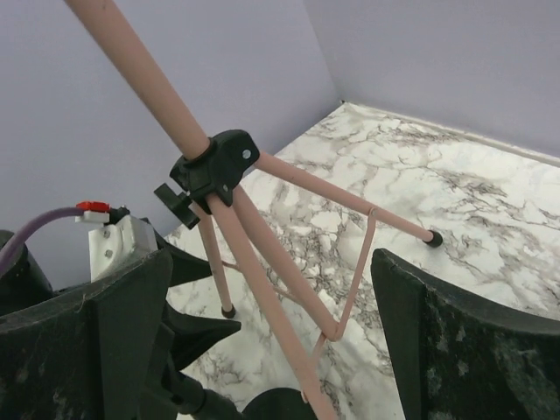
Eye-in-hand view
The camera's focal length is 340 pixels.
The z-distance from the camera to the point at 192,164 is 21.2 centimetres.
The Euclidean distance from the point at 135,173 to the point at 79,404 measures 65.8 centimetres.
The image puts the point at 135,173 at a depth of 68.1 centimetres.
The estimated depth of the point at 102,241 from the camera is 25.8 centimetres.
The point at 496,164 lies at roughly 47.8 centimetres from the camera.
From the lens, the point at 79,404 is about 8.3 centimetres away.
